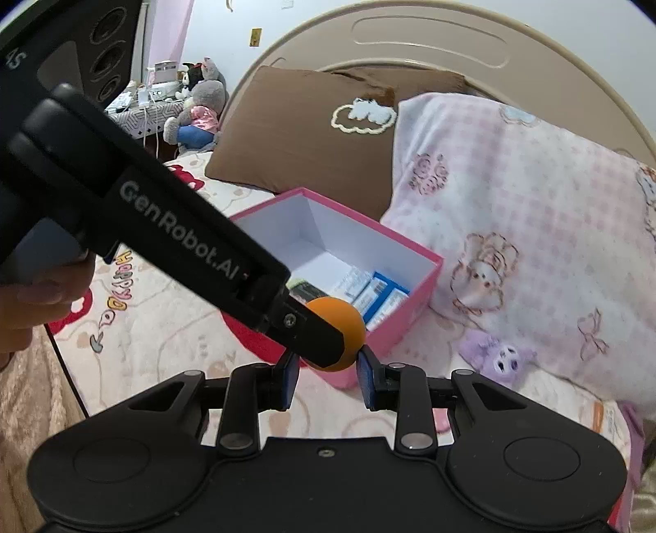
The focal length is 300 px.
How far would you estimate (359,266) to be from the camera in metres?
0.530

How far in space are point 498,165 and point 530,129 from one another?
0.092 metres

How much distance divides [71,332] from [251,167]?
569mm

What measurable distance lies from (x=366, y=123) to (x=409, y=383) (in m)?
0.598

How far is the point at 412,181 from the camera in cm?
49.2

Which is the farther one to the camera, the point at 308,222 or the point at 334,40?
the point at 334,40

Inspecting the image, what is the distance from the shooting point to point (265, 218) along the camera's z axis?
506 mm

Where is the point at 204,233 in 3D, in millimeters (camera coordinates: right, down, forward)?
(-27, -11, 64)

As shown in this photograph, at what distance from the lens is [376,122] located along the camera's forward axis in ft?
1.803

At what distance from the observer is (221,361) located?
377 mm

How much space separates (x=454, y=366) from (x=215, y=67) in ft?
4.980

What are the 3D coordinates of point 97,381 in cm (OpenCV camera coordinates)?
(-30.7, 13.1, 31.1)

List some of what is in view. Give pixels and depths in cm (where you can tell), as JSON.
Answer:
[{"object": "box", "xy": [413, 303]}, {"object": "brown pillow", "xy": [307, 135], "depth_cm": 64.2}]

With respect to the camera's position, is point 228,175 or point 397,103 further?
point 228,175

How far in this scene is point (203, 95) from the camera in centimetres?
107.5

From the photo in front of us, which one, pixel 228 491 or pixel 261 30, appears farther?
pixel 261 30

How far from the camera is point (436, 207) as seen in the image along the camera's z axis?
468mm

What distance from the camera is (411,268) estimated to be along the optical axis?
0.451 m
